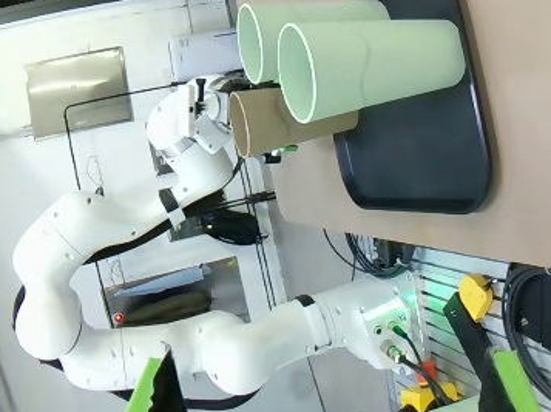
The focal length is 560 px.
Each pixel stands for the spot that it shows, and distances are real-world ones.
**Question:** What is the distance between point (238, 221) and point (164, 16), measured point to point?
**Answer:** 177.0 centimetres

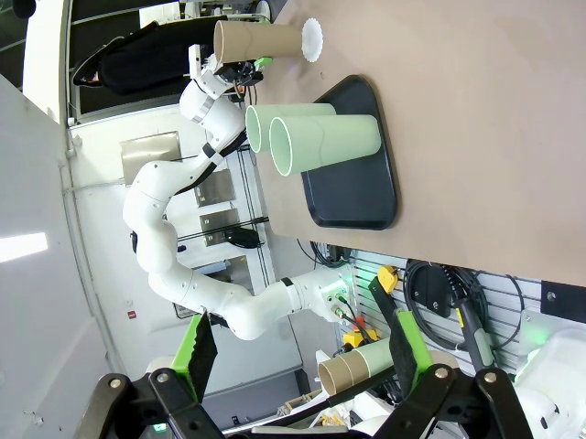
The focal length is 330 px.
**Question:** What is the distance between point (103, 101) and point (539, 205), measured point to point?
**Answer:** 494.2 centimetres

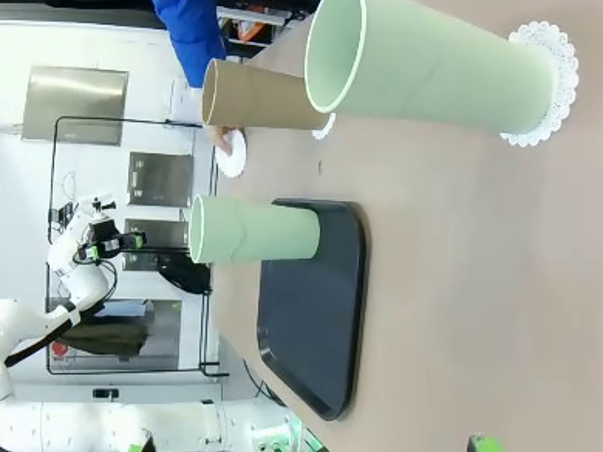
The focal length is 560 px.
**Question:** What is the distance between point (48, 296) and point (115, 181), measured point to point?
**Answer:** 103.9 centimetres

